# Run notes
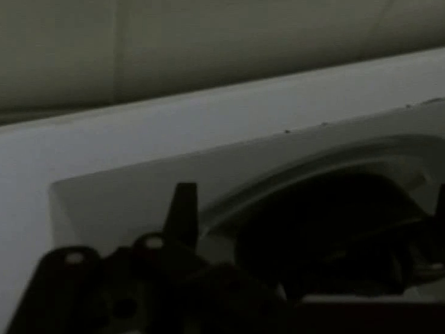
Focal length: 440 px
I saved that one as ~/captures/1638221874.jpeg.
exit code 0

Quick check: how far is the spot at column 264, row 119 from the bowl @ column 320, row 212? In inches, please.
Approx. 3 inches
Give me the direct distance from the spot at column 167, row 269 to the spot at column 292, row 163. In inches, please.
Approx. 7 inches
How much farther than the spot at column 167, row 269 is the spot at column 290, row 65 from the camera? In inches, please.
Approx. 6 inches
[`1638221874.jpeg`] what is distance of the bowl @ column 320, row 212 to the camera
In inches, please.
Approx. 11 inches
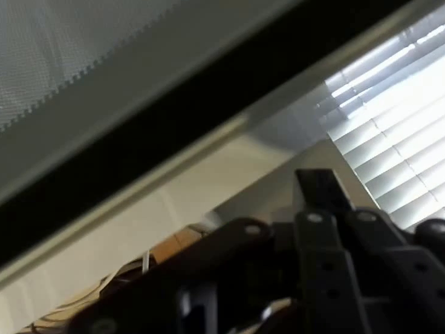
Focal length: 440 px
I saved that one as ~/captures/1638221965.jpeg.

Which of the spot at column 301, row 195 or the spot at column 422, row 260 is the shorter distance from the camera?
The spot at column 422, row 260
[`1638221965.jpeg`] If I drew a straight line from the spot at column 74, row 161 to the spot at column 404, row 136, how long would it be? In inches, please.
Approx. 38 inches
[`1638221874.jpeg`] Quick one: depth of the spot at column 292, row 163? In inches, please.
Approx. 10 inches
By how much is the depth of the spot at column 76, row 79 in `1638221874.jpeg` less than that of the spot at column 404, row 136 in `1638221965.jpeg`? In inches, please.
30 inches
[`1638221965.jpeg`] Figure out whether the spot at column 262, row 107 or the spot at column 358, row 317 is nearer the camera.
The spot at column 358, row 317
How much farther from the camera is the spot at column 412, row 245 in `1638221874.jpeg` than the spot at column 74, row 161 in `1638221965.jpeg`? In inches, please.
5 inches
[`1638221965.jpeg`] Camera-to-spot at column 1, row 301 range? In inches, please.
Approx. 6 inches
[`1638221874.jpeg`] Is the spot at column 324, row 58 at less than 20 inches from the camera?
Yep
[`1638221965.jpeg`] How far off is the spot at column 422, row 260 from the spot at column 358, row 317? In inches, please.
Approx. 1 inch
